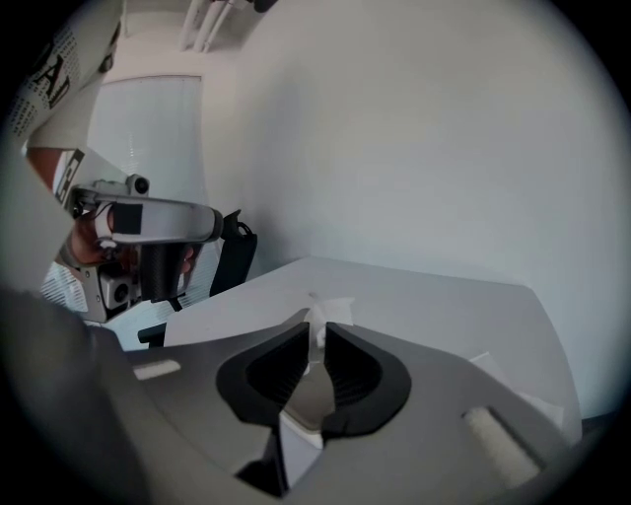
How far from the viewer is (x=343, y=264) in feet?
1.742

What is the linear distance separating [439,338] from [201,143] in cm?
148.5

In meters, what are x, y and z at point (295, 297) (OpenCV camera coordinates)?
(-0.057, 0.127, 0.383)

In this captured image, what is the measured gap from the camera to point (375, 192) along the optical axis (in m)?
0.399

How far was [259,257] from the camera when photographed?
98.8cm

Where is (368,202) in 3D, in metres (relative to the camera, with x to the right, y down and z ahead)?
(0.156, -0.143, 0.426)

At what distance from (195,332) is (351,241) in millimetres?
528

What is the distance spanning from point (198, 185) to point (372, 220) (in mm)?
1110

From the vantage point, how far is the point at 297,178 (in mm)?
590

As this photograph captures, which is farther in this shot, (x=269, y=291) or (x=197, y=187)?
(x=197, y=187)

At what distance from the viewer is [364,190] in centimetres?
42.0

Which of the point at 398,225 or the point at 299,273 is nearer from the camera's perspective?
the point at 398,225

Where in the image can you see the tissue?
(330, 308)

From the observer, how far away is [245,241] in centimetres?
71.7

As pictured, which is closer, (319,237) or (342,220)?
(342,220)

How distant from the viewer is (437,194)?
28.8 cm

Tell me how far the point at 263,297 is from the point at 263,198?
1.883 feet

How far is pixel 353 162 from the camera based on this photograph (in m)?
0.409
